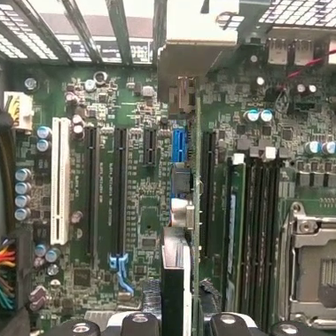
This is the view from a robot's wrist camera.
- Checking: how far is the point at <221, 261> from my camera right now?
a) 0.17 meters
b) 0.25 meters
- b) 0.25 meters
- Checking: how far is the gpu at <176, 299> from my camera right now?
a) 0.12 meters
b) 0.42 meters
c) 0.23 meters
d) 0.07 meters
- a) 0.12 meters
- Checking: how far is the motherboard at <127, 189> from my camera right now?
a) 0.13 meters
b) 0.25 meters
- b) 0.25 meters
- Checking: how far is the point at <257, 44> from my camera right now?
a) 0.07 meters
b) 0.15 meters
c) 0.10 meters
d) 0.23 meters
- d) 0.23 meters
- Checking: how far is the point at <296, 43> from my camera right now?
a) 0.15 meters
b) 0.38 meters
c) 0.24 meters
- c) 0.24 meters
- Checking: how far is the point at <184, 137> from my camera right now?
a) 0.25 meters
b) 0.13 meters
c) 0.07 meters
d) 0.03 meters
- a) 0.25 meters
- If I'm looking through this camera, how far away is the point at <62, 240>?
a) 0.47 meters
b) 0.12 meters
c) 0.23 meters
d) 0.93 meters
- c) 0.23 meters
